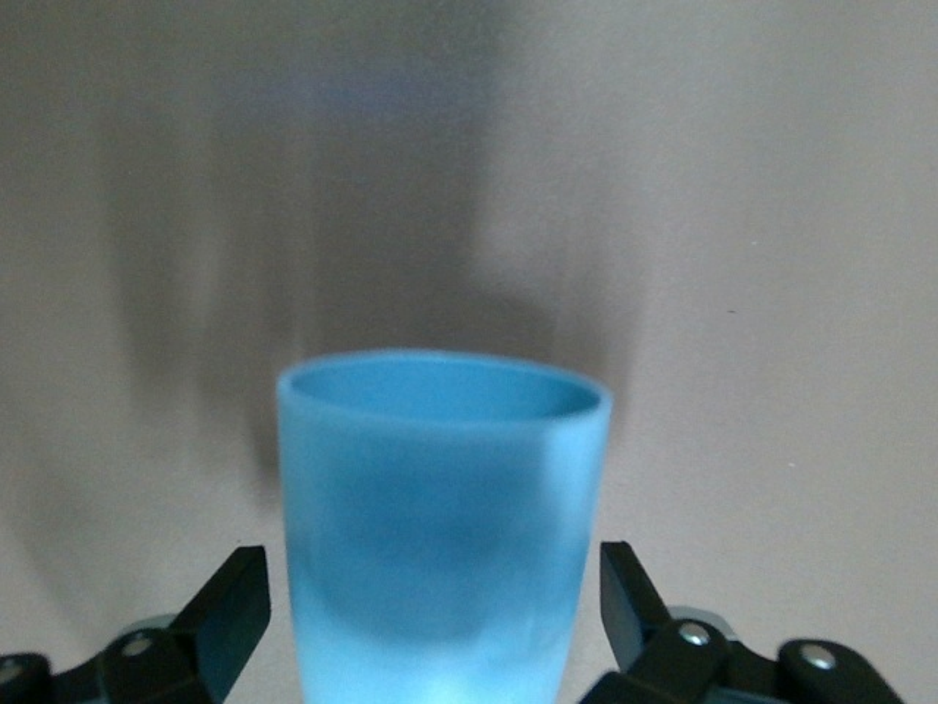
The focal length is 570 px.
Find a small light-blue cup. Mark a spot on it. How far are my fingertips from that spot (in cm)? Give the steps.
Where the fingertips would meet: at (435, 561), depth ≈ 16.4 cm
Small light-blue cup: at (441, 473), depth ≈ 11.6 cm
Forward = object depth - fingertip depth = 11.6 - 16.4 = -4.8 cm
Right of the fingertips ≈ 0.5 cm
Down from the fingertips ≈ -3.6 cm
Straight-line distance = sqrt(forward^2 + right^2 + down^2) = sqrt((-4.8)^2 + 0.5^2 + (-3.6)^2) = 6.0 cm
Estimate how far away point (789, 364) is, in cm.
18.7
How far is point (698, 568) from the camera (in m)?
0.20
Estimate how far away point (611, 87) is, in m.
0.17
